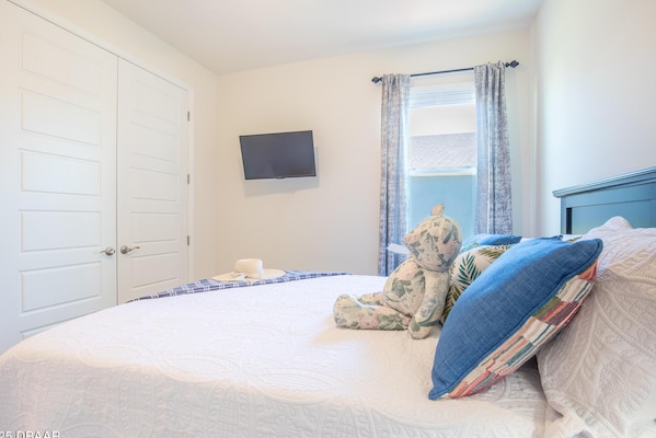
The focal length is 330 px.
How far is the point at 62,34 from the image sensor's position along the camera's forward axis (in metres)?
2.25

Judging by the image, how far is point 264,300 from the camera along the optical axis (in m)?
1.53

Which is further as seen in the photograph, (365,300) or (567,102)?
(567,102)

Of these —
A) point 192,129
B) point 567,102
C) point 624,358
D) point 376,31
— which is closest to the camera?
point 624,358

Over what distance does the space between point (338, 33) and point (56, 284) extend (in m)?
2.96

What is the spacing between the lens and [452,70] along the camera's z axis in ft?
9.89

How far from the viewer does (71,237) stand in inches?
90.8

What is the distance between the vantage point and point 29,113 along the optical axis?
6.75ft

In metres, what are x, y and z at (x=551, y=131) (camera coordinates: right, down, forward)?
(1.58, -0.62, 2.39)

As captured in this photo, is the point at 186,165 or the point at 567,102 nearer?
the point at 567,102

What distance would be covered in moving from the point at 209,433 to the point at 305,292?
98 centimetres

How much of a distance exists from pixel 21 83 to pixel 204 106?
1.74 m

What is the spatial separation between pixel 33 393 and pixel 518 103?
138 inches

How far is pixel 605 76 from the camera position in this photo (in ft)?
5.20

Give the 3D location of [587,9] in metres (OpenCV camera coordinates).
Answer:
(1.36, -1.10, 1.78)

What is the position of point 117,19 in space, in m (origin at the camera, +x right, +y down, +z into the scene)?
(-1.69, -1.60, 2.64)

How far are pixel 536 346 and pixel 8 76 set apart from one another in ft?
9.50

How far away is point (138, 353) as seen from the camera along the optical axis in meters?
0.91

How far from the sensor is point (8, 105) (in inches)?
77.0

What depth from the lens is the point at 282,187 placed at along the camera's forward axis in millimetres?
3565

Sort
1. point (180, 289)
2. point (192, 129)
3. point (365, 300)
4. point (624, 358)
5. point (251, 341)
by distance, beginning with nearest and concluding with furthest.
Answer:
point (624, 358)
point (251, 341)
point (365, 300)
point (180, 289)
point (192, 129)

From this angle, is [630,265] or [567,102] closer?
[630,265]

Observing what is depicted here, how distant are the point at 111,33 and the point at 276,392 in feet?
10.1
